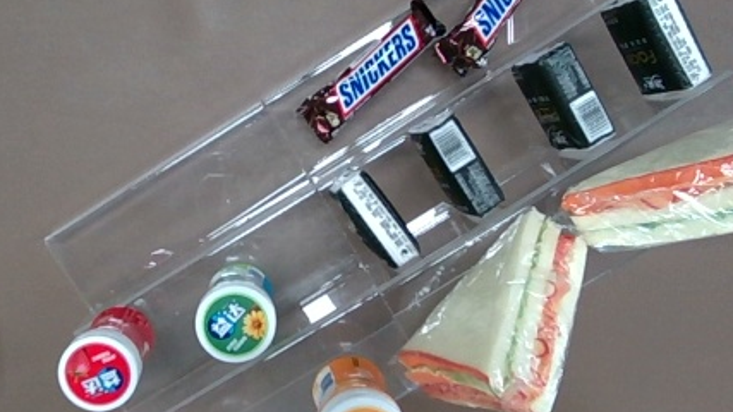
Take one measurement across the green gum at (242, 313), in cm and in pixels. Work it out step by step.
Real size ≈ 5.4 cm
Opposite edges: (196, 313), (275, 313)
Size in the image = 275 - 196 = 79 px
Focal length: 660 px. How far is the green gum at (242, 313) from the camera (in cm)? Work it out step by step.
Depth = focal length · real size / size in the image = 660 · 5.4 / 79 = 45.1 cm
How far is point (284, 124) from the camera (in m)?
0.600
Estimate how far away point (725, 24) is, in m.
0.582
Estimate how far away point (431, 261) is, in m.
0.470
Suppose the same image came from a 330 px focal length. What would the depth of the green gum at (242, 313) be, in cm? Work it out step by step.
Depth = focal length · real size / size in the image = 330 · 5.4 / 79 = 22.6 cm
